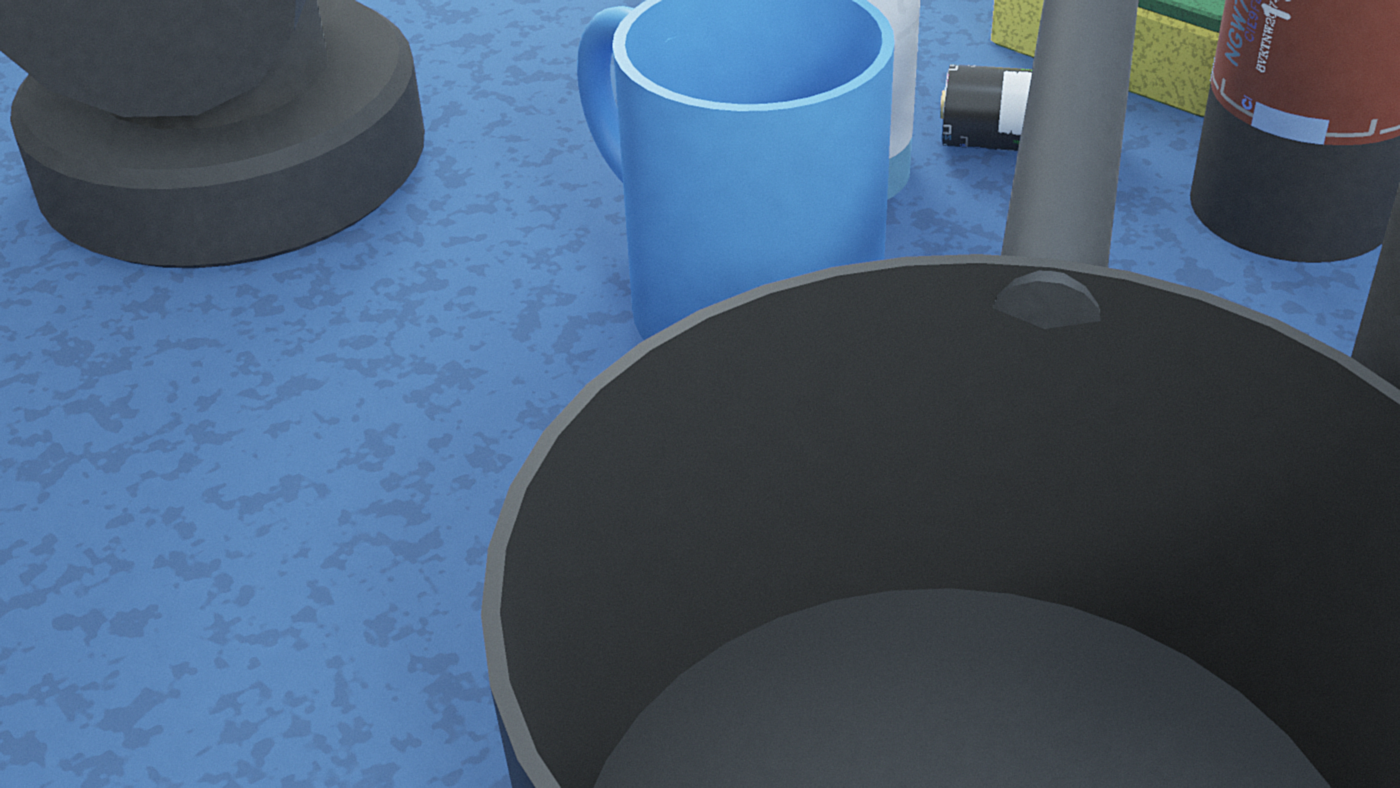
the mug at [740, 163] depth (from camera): 409 mm
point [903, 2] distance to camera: 478 mm
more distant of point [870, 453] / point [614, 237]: point [614, 237]
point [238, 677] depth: 380 mm
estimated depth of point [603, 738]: 350 mm
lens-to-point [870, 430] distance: 357 mm
